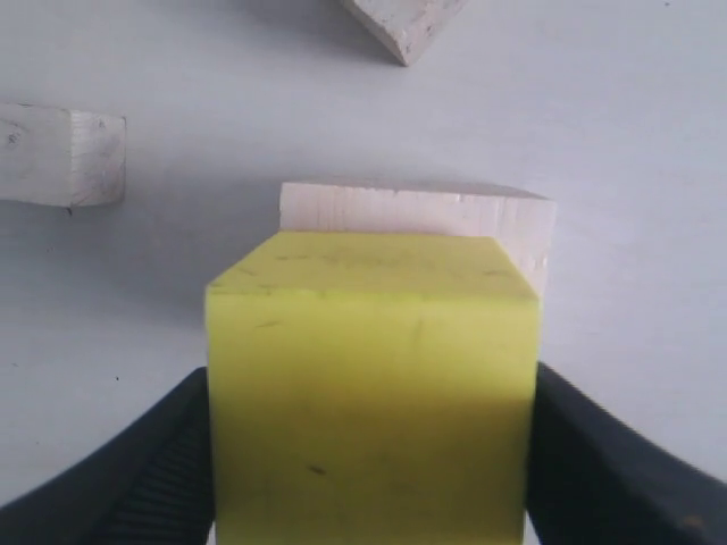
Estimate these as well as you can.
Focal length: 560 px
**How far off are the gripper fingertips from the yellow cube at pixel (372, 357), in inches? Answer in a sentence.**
The straight-line distance between the gripper tips and the yellow cube at pixel (372, 357) is 1.3 in.

